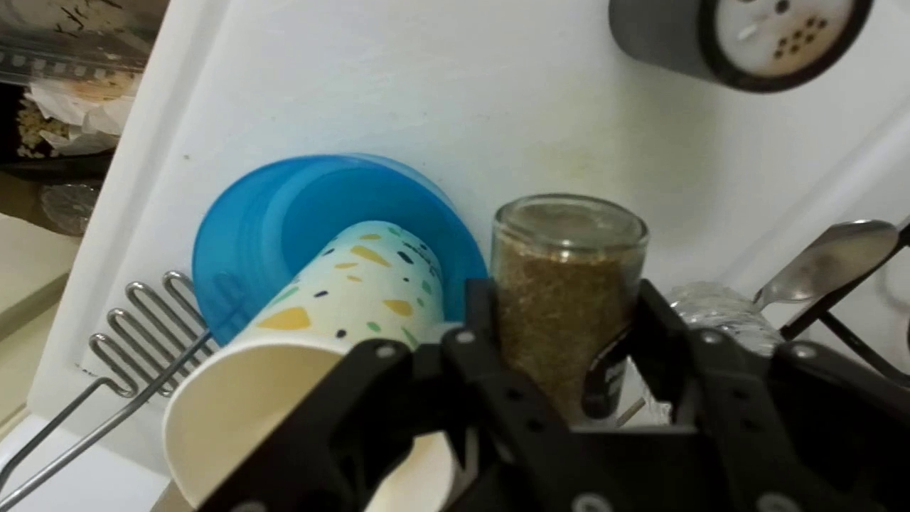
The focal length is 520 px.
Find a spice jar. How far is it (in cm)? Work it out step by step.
Position in the image: (570, 239)
Edge pixels: (498, 295), (631, 320)
Span in pixels = sqrt((631 - 498)^2 + (320 - 295)^2) = 135 px
True span: about 3.7 cm
Depth = focal length * true span / span in pixels = 520 * 3.7 / 135 = 14.3 cm
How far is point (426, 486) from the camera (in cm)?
15.9
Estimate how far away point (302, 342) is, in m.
0.134
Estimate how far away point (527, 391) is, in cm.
9.8
